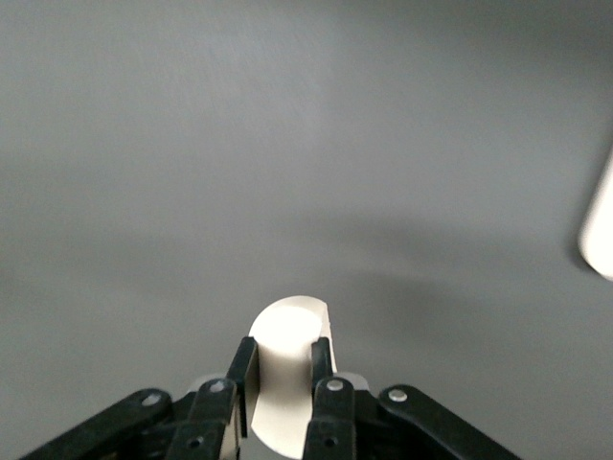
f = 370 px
Q1. which is nearer, the small off-white bun at x=285, y=368 or the point at x=303, y=275
A1. small off-white bun at x=285, y=368

Q2. How far is the point at x=230, y=218 from me, looking through this camera, in inches? Round it. Number only.
A2. 15

Q3. What's the distance from my viewpoint to the point at x=326, y=155, in inches? Round it. Number only.
A3. 14

Q4. Please give distance of the point at x=442, y=241 from the point at x=303, y=275. Measure in inches. Round it. Number only.
A4. 6

